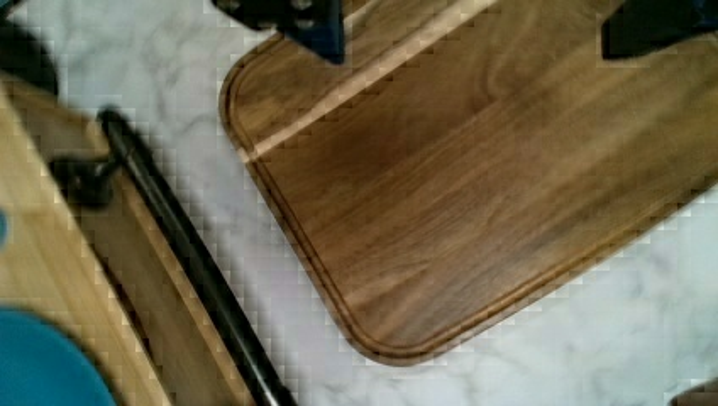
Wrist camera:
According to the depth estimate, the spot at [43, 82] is 496 mm from the camera.
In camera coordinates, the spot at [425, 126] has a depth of 434 mm.
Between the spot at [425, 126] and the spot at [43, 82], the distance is 365 mm.
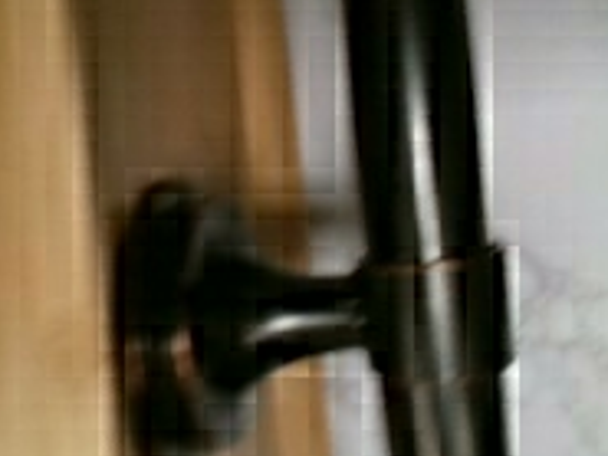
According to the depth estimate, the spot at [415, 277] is 163 mm from the camera.
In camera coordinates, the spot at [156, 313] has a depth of 159 mm.
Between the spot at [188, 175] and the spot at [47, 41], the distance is 65 mm.
